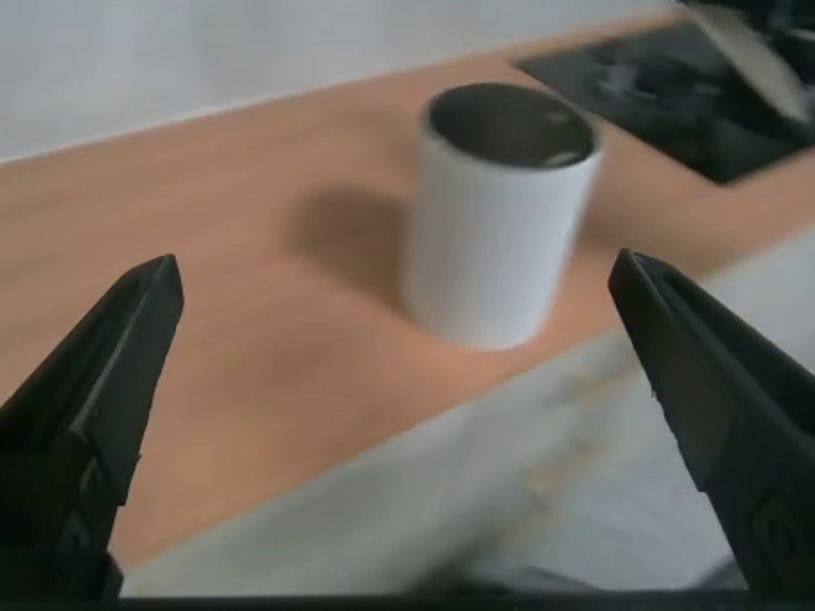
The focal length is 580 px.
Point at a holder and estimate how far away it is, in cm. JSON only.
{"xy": [490, 238], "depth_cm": 47.9}
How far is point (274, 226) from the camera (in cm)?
69.0
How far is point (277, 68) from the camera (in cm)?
93.3
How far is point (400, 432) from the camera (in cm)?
50.1
